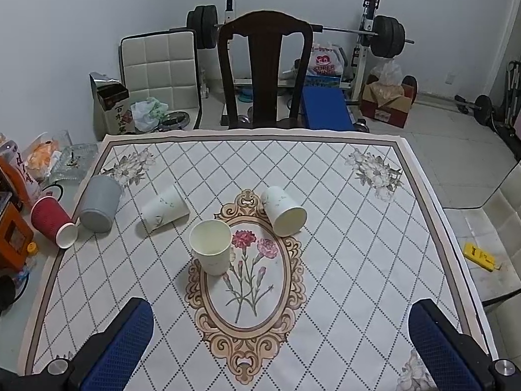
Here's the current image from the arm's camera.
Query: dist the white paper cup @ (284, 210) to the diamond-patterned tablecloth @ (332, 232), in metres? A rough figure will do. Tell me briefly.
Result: The 3D distance between the white paper cup @ (284, 210) and the diamond-patterned tablecloth @ (332, 232) comes to 0.12 m.
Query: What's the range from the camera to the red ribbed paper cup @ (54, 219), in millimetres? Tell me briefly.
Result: The distance from the camera to the red ribbed paper cup @ (54, 219) is 533 mm.
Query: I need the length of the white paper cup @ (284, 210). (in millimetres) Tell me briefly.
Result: The length of the white paper cup @ (284, 210) is about 108 mm.
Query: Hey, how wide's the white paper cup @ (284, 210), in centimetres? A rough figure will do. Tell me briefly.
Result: Width-wise, the white paper cup @ (284, 210) comes in at 6 cm.
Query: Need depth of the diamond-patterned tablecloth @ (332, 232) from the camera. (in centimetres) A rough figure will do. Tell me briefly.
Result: From where the picture was taken, the diamond-patterned tablecloth @ (332, 232) is about 63 cm away.
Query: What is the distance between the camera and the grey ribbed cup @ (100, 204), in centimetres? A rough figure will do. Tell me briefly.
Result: The estimated depth of the grey ribbed cup @ (100, 204) from the camera is 57 cm.
